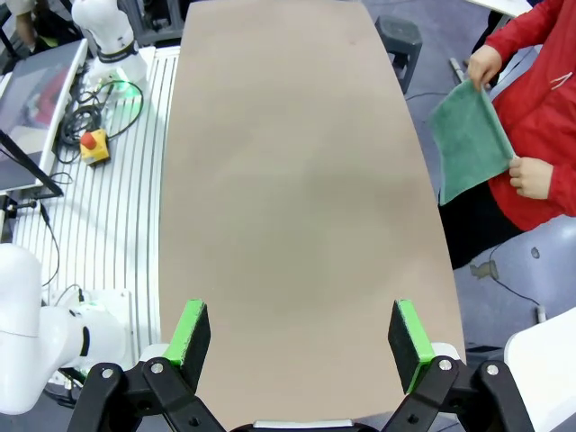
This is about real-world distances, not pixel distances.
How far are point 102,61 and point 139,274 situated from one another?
648 mm

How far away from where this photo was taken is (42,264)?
699mm

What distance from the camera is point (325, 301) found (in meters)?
0.601

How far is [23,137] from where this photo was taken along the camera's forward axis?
2.459 ft

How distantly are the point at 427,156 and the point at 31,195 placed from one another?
1.936 m

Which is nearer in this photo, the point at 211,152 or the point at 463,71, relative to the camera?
the point at 211,152

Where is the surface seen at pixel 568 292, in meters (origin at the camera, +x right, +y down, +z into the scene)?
(1.879, 0.456, 1.585)

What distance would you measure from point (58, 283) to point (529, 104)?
4.036ft

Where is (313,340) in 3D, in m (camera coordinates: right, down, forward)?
(0.044, 0.214, 0.574)

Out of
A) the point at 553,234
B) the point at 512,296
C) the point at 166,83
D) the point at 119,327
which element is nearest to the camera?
the point at 119,327

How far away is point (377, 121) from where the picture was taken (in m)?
0.755

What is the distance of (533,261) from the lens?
1639 mm

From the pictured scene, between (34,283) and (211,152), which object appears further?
(211,152)

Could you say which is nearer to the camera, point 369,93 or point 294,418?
point 294,418

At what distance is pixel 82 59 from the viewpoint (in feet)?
2.935

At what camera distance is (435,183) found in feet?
5.773

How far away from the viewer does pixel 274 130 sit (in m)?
0.719

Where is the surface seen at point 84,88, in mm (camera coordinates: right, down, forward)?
(-684, -452, 870)

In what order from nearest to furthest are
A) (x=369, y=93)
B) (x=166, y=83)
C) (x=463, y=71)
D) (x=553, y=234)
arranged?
(x=369, y=93)
(x=166, y=83)
(x=553, y=234)
(x=463, y=71)

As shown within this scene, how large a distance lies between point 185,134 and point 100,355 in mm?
518

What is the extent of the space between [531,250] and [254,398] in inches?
77.20

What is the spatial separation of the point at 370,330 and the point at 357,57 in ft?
2.363

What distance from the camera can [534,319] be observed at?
4.977 feet
